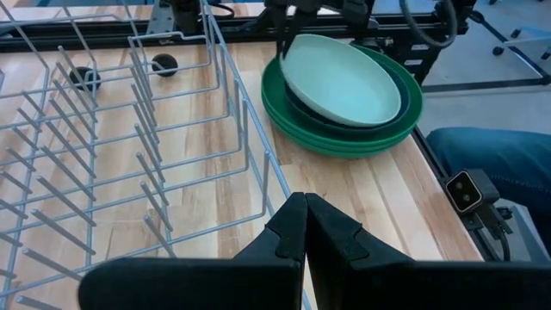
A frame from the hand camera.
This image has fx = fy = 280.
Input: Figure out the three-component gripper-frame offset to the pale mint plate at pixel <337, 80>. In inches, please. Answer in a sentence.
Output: I'd say 3.2 in right, 0.8 in up and 14.1 in forward.
